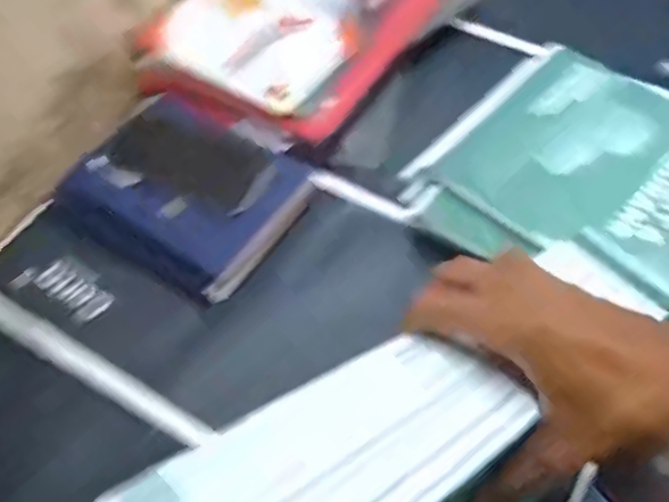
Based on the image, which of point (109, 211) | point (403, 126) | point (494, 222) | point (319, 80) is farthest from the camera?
point (403, 126)

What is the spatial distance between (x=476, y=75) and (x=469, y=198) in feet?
0.92

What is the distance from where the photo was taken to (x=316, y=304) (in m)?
0.61

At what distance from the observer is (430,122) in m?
0.83

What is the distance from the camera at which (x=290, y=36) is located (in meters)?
0.75

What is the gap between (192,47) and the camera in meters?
0.76

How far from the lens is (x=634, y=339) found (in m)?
0.27

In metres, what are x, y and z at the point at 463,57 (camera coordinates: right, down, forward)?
(0.163, -0.241, 0.797)

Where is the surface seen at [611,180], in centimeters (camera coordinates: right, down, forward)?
(25.4, -6.5, 56.5)

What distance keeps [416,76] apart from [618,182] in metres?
0.33

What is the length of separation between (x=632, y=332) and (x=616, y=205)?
1.035ft

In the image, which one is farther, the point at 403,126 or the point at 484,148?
the point at 403,126

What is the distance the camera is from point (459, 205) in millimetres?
588

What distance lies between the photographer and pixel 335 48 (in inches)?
29.29

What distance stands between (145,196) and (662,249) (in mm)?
491

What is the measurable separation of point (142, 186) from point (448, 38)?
1.329 ft

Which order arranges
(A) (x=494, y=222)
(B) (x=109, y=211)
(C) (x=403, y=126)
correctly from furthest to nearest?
(C) (x=403, y=126)
(B) (x=109, y=211)
(A) (x=494, y=222)

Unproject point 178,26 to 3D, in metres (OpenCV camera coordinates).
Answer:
(-0.175, -0.256, 0.768)

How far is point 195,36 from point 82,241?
0.875ft

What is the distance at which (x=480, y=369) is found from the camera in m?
0.29

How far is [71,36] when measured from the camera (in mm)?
715

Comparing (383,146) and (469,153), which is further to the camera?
(383,146)
